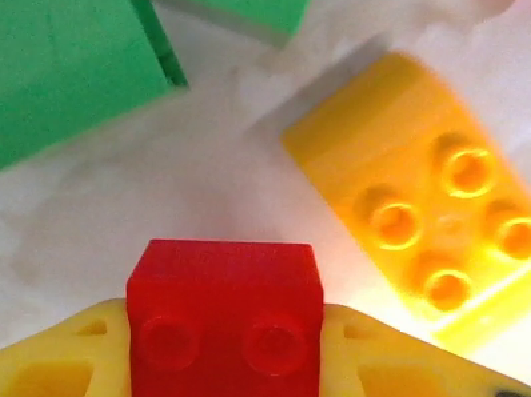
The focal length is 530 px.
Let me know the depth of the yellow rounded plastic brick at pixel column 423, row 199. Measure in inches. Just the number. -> 3.8
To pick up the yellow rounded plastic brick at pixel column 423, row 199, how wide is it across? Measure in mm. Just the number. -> 30
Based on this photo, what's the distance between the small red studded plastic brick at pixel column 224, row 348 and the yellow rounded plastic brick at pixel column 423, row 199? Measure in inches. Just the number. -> 1.8
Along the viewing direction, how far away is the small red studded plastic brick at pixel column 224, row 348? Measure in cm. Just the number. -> 8.1
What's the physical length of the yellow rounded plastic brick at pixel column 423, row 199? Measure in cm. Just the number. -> 5.7
